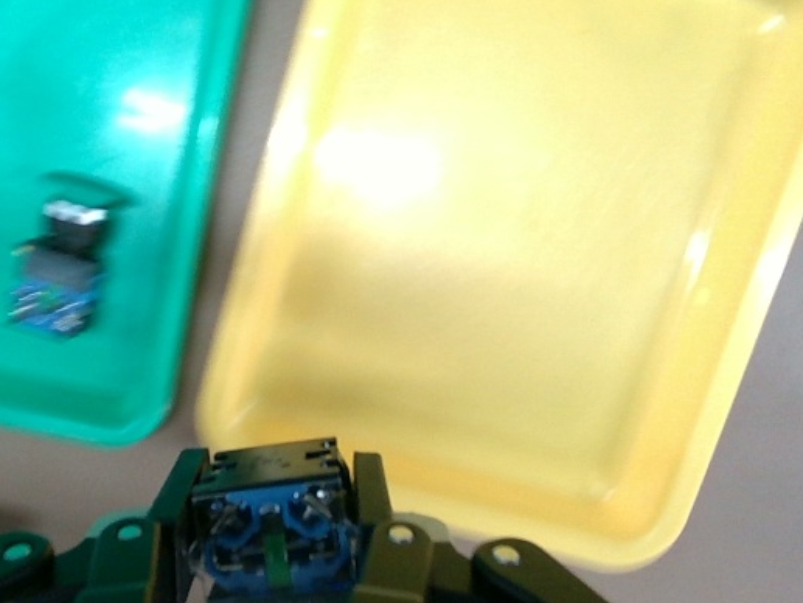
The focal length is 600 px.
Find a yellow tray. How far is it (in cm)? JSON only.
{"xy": [535, 182], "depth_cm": 31.8}
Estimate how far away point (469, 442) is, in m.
0.336
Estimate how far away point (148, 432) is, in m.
0.309
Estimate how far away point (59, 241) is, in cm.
29.2
